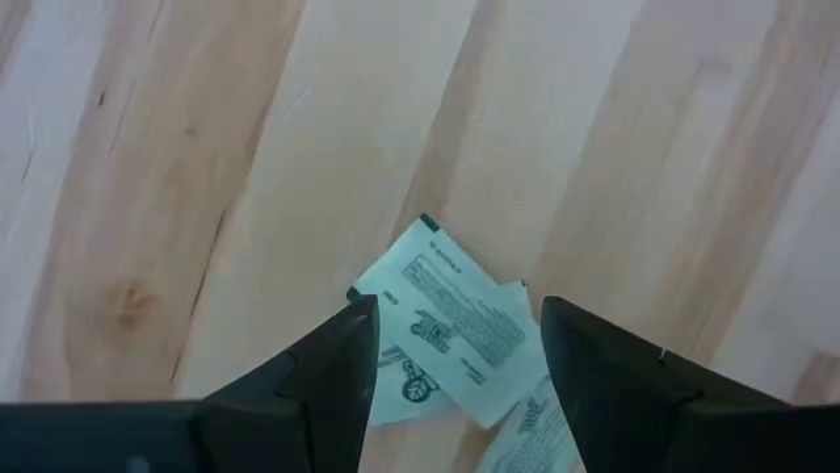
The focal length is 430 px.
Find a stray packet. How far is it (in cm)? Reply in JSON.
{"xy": [462, 327], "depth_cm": 13.2}
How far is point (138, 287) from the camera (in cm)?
12.0
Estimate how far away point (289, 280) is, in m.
0.126
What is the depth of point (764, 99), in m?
0.139
